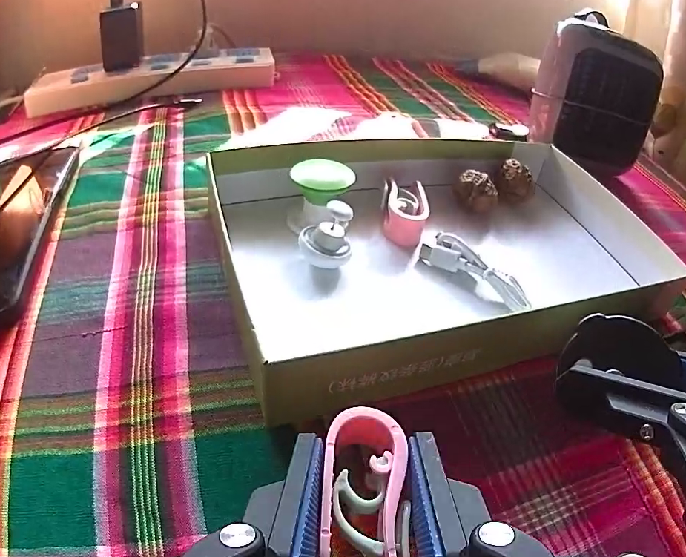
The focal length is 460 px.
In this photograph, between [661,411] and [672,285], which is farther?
[672,285]

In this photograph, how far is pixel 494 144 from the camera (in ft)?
0.94

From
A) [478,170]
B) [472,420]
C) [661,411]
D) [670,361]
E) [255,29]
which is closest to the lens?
[661,411]

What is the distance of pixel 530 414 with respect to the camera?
170 millimetres

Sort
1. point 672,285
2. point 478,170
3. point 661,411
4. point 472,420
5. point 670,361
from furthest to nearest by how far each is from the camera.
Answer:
point 478,170
point 672,285
point 472,420
point 670,361
point 661,411

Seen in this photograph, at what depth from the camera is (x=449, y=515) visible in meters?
0.08

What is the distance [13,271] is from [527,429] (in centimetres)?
25.2

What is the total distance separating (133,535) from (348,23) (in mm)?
588

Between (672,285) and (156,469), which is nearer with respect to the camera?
(156,469)

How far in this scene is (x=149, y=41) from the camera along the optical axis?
479 millimetres

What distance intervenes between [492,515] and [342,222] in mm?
139

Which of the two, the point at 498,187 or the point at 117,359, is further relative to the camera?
the point at 498,187

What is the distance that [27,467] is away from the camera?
128 millimetres

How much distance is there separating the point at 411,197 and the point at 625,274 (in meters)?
0.15

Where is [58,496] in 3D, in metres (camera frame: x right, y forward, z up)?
(-0.100, 0.123, -0.072)

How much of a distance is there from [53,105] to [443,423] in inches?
17.27

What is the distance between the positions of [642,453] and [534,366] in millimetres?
66

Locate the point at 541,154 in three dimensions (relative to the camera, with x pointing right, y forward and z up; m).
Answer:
(0.144, 0.306, 0.094)

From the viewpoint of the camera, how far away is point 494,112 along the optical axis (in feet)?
1.49

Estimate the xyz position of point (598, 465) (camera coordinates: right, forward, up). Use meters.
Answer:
(0.104, 0.154, -0.074)

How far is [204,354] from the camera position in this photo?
6.91 inches

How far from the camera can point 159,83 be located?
375 millimetres

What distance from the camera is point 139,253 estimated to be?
0.22m
